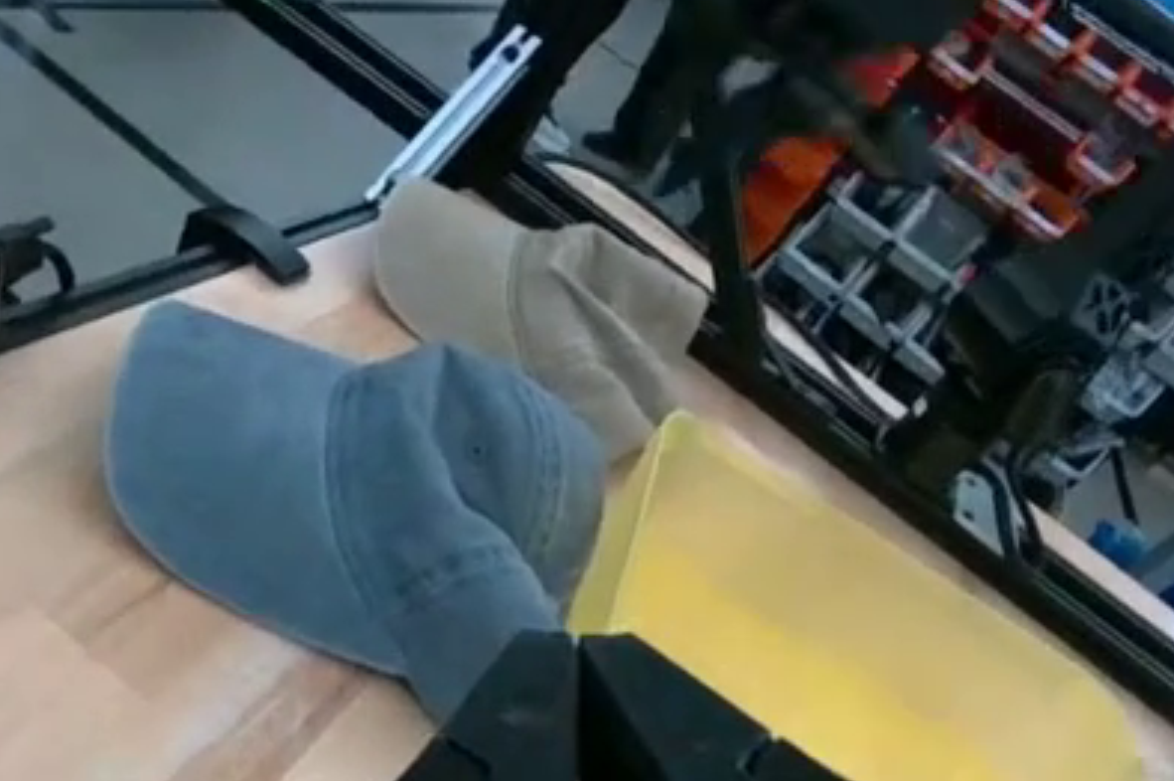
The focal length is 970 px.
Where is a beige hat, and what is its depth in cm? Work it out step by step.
Pixel: (549, 299)
Edge pixels: (388, 203), (668, 381)
Span in the image = √((668 - 388)² + (381 - 203)²) = 332 px
Actual span ≈ 17.3 cm
Distance from the camera = focal length · actual span / span in the image = 970 · 17.3 / 332 = 50.5 cm
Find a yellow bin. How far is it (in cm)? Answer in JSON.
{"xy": [874, 663], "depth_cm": 44.8}
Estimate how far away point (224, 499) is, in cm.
31.8
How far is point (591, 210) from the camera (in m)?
0.660
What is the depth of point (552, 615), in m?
0.313
